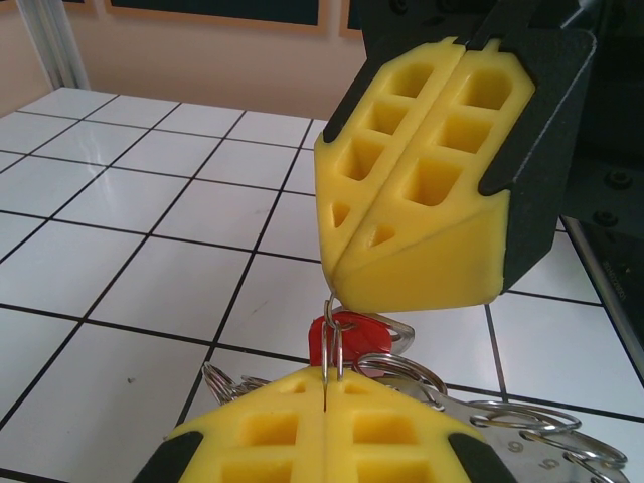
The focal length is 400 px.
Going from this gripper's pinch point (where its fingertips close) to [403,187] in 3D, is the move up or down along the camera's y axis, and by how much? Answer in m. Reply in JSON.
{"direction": "up", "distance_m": 0.046}

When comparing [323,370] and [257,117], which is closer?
[323,370]

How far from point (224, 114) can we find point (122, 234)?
0.279 metres

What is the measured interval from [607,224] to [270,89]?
1.880 ft

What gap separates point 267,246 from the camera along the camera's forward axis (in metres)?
0.363

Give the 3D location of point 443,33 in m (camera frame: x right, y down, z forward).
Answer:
(0.032, -0.054, 0.101)

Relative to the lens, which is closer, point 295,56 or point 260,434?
point 260,434

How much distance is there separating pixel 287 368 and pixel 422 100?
0.217 metres

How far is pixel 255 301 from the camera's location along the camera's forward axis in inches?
12.30

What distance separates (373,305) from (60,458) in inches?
8.94

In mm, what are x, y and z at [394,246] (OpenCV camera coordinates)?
(15, 0, 82)

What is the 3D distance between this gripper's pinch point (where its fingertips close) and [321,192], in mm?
47

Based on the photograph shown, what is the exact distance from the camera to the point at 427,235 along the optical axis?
3.11 inches

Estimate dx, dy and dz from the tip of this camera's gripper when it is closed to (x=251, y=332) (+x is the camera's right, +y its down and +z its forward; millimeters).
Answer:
(-52, 30, 196)

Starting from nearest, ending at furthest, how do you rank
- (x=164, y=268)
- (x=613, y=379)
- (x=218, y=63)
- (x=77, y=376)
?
1. (x=77, y=376)
2. (x=613, y=379)
3. (x=164, y=268)
4. (x=218, y=63)

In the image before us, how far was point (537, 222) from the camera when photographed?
94 mm

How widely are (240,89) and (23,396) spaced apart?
0.511 m

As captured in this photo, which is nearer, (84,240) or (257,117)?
(84,240)

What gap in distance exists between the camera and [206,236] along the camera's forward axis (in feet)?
1.203

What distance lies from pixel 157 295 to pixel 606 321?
358mm

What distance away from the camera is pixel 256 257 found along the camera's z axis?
1.150 feet

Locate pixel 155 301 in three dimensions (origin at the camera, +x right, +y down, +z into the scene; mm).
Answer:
(-127, 45, 306)

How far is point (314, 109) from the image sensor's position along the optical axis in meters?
0.622

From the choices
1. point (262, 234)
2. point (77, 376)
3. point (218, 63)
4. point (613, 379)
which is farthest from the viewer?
point (218, 63)

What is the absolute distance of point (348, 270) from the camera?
0.085 metres

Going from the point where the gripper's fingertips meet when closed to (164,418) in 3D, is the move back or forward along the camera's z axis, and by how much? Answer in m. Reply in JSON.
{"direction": "forward", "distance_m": 0.145}

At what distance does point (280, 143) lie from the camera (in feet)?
1.681
